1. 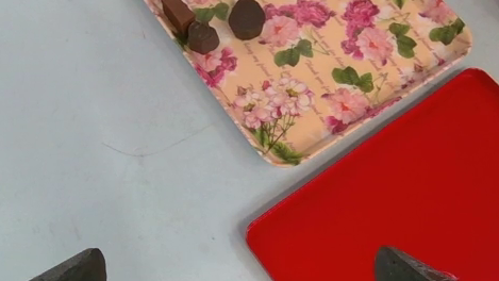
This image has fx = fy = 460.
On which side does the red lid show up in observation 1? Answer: right
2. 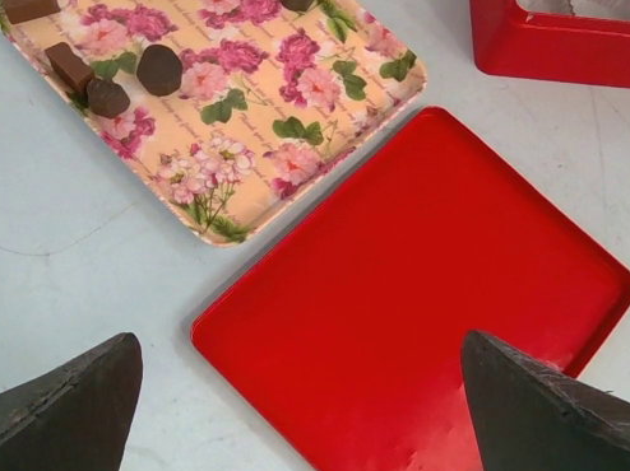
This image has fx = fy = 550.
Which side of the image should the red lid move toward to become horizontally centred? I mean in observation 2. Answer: left
